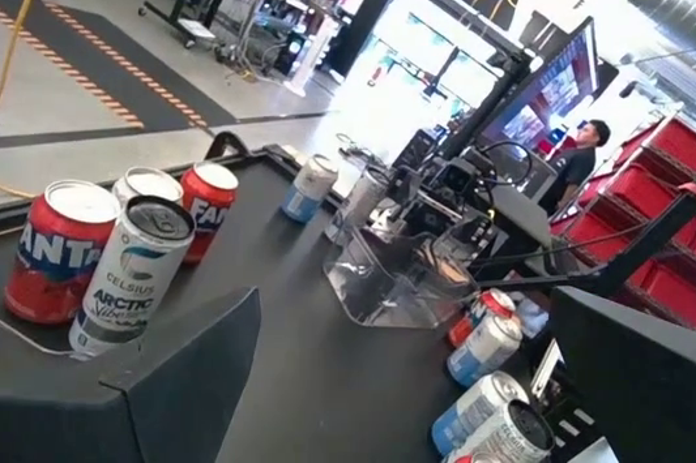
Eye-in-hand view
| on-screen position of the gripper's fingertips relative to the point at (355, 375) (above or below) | above |
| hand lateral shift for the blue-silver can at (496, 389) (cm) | right 14 |
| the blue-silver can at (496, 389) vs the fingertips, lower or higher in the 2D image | lower |
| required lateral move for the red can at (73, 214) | left |
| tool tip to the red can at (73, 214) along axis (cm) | 22 |
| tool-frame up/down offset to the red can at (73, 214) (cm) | down 5 |
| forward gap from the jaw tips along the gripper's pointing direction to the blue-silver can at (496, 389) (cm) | 31 |
